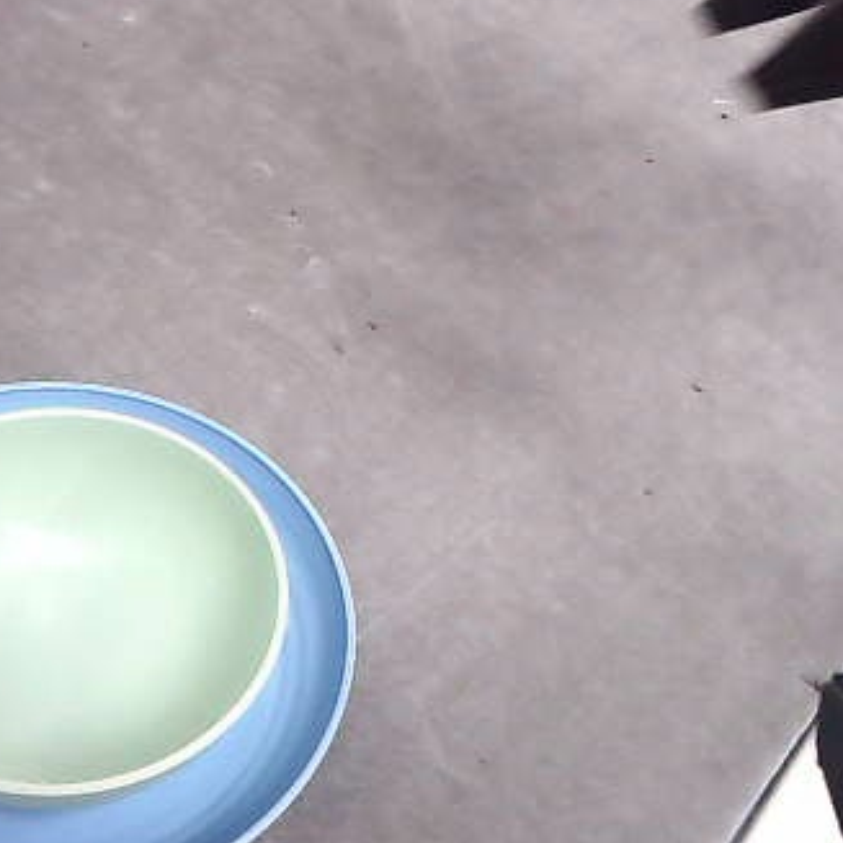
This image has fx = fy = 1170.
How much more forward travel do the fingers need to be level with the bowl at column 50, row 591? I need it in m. about 0.267 metres
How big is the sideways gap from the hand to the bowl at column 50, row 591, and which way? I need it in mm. 122 millimetres to the left
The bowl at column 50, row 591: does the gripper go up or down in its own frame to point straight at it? down
